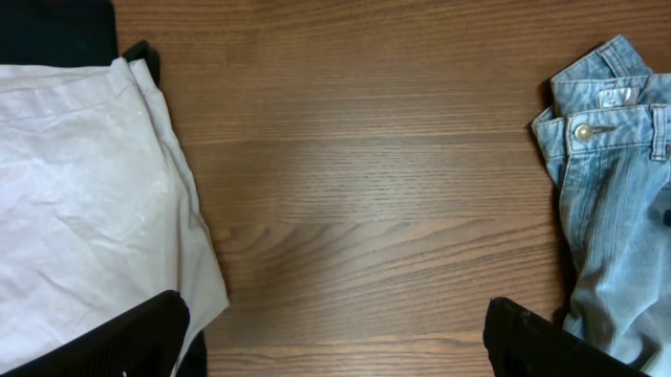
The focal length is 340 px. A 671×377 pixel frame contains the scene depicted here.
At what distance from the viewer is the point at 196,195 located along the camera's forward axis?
34.3 centimetres

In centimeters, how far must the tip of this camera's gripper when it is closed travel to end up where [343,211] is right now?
26.5

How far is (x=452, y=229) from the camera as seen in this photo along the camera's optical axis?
1.202 ft

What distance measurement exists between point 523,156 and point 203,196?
0.348 metres

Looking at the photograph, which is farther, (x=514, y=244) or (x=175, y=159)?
(x=514, y=244)

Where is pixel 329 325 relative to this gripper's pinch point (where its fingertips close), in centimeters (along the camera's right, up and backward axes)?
(-0.6, -10.8, -25.8)

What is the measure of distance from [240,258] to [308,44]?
0.779ft

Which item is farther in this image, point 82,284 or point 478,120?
point 478,120

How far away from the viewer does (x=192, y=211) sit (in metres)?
0.332

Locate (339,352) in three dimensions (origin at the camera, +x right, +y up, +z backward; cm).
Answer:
(0.2, -17.0, -35.2)

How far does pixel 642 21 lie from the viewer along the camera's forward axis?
1.282 feet

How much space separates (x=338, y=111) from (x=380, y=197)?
10.2 centimetres

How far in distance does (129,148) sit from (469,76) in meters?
0.358

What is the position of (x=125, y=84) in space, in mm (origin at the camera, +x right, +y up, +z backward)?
(-199, 99, -317)

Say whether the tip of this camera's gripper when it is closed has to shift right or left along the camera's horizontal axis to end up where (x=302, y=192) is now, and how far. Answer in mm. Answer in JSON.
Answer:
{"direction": "left", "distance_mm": 35}

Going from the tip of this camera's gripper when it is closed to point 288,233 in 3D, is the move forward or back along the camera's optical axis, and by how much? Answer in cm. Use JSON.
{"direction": "forward", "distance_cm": 26.0}

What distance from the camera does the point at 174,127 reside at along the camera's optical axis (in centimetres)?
35.2

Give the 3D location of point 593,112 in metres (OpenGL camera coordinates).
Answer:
(0.259, 0.077, -0.339)

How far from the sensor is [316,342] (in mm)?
351

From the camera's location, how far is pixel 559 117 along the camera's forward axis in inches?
14.02

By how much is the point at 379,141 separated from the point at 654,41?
1.132 feet

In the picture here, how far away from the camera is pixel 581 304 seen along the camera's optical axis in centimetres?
33.9

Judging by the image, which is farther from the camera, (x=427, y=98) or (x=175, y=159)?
(x=427, y=98)

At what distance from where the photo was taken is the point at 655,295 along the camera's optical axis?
0.323m

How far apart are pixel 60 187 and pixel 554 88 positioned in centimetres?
50.0
